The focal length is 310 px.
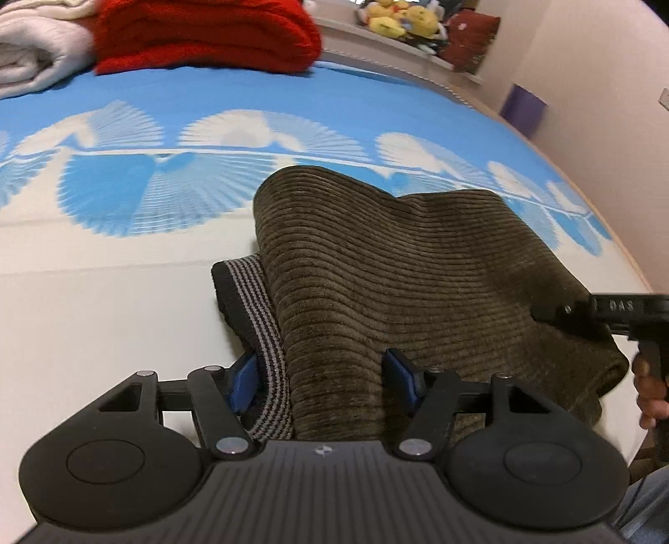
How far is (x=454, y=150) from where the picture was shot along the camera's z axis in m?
0.61

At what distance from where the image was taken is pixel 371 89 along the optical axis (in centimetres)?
76.5

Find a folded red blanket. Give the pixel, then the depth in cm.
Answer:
[200, 33], 50.0 cm

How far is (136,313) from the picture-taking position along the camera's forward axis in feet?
0.64

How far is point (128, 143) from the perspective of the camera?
0.32 meters

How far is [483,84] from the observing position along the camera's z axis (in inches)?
48.59

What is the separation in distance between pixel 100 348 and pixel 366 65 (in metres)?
1.28

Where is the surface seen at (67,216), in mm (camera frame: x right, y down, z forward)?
(-256, -63, 224)

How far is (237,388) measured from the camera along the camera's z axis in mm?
105

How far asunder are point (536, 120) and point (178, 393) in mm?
1679

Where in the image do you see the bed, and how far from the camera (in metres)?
(104,317), 0.184 metres

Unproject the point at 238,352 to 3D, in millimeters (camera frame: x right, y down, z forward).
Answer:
(-60, 49, 204)

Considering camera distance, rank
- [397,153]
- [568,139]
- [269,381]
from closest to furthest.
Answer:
1. [269,381]
2. [397,153]
3. [568,139]

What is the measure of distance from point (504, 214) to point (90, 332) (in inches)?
14.78

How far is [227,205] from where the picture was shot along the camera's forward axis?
295 millimetres

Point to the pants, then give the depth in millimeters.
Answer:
(397,268), 194 millimeters

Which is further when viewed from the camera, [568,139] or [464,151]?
[568,139]

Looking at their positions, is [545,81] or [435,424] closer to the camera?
[435,424]

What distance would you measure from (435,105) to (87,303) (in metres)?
1.03

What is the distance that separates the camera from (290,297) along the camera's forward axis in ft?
0.48
